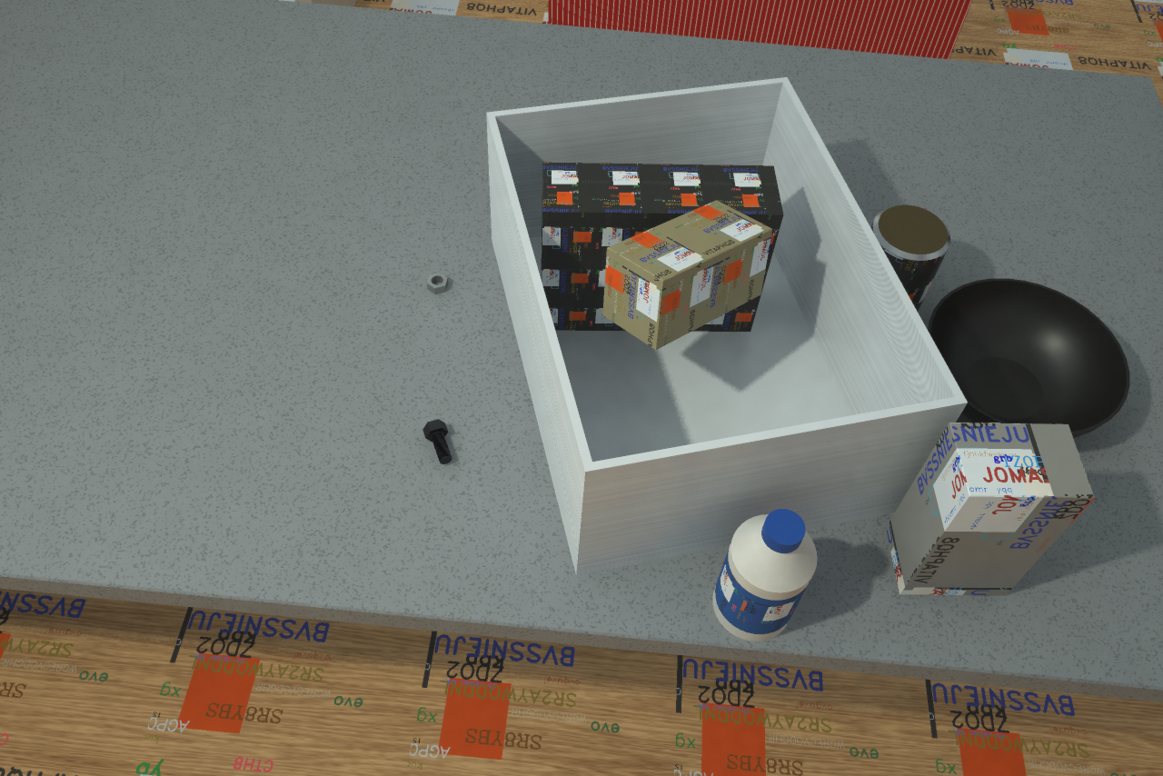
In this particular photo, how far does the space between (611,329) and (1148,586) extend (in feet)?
1.747

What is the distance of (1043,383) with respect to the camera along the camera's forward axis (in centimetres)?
99.2

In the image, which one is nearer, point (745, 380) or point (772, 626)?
point (772, 626)

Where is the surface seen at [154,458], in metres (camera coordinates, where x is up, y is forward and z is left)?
(-0.063, 0.905, 0.384)

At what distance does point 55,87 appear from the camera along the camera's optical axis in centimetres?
119.7

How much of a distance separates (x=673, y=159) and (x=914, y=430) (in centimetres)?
40.4

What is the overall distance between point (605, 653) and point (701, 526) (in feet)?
2.440

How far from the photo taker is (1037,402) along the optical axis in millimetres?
979

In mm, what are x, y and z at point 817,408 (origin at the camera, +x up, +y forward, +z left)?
(-20, 965, -226)

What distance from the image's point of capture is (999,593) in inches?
33.75

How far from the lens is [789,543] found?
2.391 ft

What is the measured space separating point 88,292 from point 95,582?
32.8 cm

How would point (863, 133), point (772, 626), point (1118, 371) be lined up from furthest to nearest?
point (863, 133) → point (1118, 371) → point (772, 626)

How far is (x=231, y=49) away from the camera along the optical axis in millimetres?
1253

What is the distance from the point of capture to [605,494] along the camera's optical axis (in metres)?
0.752

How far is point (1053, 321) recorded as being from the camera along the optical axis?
100.0 centimetres
